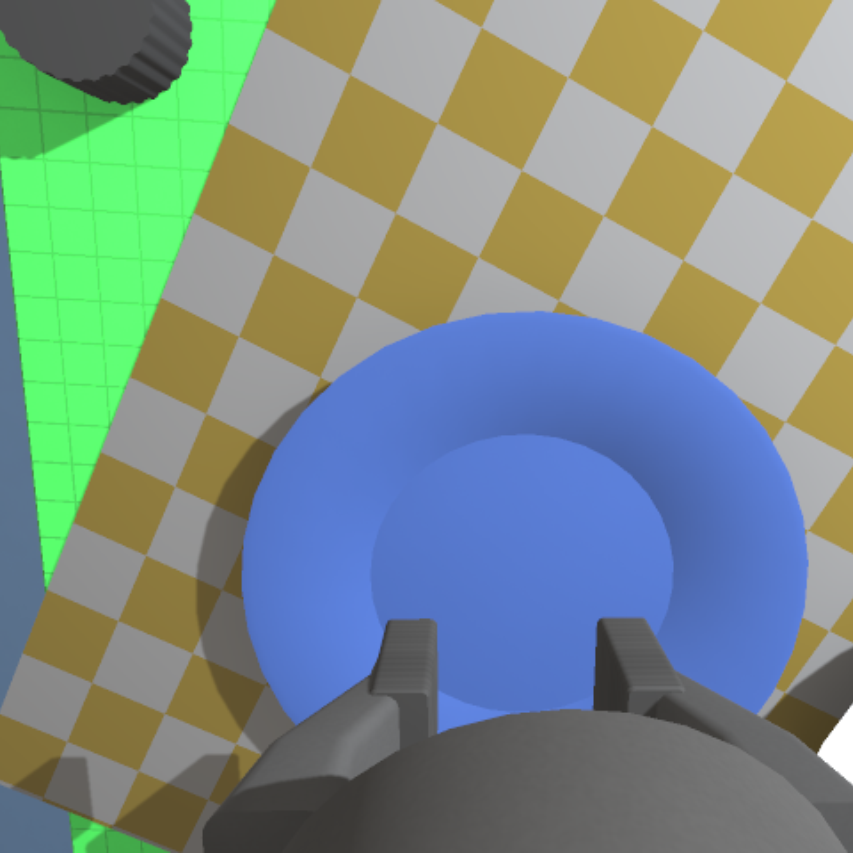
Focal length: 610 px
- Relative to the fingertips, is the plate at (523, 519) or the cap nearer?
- The plate
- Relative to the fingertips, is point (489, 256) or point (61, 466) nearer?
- Point (489, 256)
